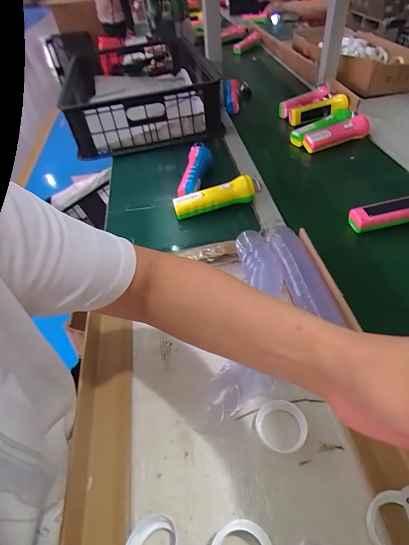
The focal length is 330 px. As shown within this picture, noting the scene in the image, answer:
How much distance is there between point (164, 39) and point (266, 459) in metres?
1.452

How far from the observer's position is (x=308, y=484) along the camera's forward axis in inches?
12.78

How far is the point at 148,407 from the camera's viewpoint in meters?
0.402

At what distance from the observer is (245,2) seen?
7.539ft

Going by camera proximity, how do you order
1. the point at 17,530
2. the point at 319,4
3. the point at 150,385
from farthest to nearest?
1. the point at 319,4
2. the point at 150,385
3. the point at 17,530

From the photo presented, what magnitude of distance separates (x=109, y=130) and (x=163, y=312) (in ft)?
2.255

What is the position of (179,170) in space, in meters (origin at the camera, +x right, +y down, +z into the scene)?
(-0.063, -0.260, 0.838)

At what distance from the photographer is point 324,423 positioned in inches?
14.19

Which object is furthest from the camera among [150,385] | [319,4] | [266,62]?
[319,4]

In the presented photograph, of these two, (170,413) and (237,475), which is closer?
(237,475)

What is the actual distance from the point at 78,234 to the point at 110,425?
0.242 metres

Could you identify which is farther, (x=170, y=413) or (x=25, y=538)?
(x=170, y=413)

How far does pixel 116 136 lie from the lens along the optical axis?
33.48 inches

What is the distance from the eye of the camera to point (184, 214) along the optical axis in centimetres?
63.3

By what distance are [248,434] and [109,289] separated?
22.7cm

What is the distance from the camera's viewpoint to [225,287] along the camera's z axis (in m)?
0.281

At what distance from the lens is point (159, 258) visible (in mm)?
325

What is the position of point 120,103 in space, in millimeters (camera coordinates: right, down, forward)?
(-203, -408, 796)

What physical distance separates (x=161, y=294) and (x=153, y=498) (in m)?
0.210

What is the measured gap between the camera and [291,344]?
215mm

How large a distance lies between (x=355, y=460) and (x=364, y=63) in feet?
3.493

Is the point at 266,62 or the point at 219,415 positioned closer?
the point at 219,415

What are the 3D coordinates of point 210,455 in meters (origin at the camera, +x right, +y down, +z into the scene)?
(0.006, 0.197, 0.355)
